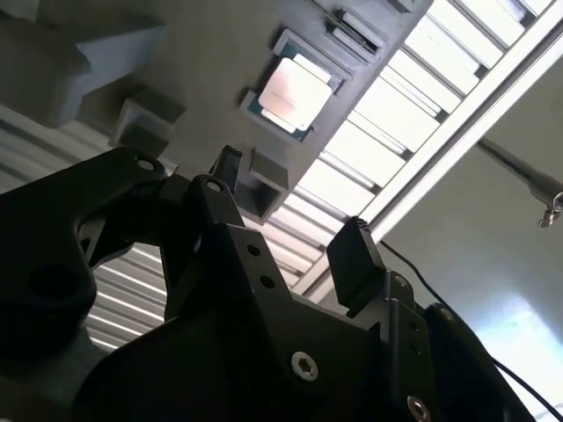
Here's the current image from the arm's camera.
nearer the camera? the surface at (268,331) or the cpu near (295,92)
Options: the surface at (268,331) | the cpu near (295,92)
the surface at (268,331)
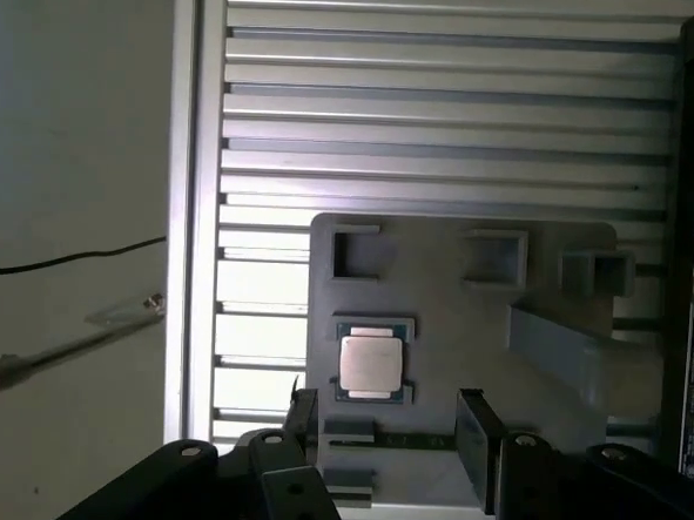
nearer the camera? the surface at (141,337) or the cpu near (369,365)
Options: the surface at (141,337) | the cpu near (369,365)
the cpu near (369,365)
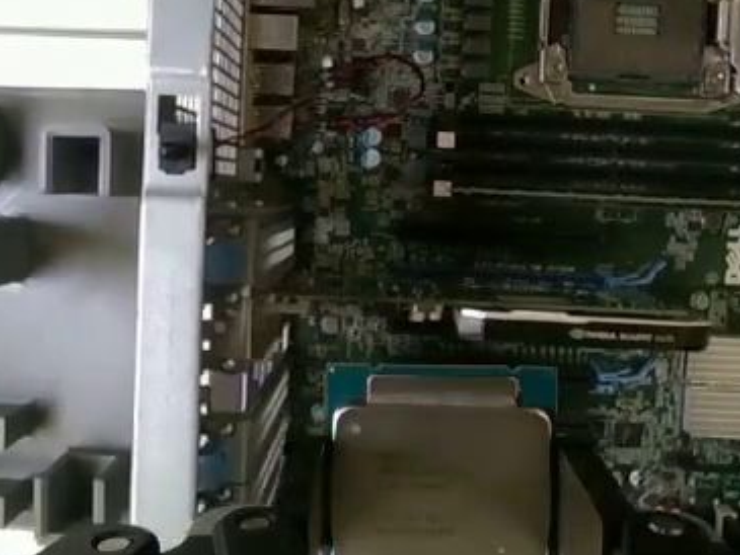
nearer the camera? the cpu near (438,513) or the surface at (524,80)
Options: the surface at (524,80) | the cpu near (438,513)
the cpu near (438,513)
